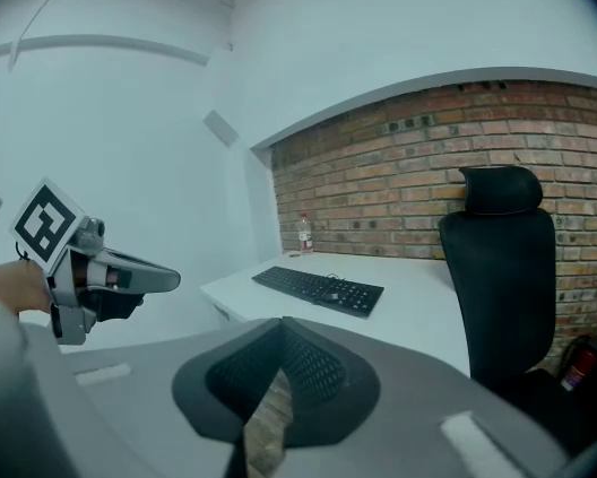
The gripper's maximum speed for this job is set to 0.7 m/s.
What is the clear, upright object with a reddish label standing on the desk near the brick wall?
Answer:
Bottle
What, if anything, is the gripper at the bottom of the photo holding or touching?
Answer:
It seems to have a brownish-grey, strip-like object between its dark jaws.
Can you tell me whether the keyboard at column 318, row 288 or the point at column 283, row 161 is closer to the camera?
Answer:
The keyboard at column 318, row 288.
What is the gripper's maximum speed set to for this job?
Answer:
The gripper's maximum speed is set to 0.7 m/s.
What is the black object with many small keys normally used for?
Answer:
Typing on a computer
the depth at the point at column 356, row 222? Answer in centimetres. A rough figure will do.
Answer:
79 centimetres.
